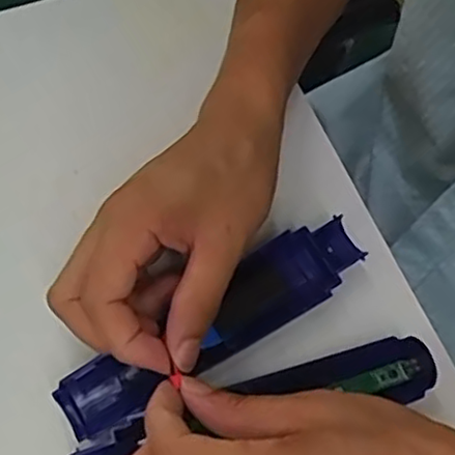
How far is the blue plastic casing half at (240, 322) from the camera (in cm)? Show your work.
Edge pixels: (62, 411), (349, 240)
Physical span: about 16.8 cm
Span in the image = sqrt((349 - 62)^2 + (411 - 240)^2) = 334 px
Focal length: about 680 px
Depth = focal length * physical span / span in the image = 680 * 16.8 / 334 = 34.2 cm
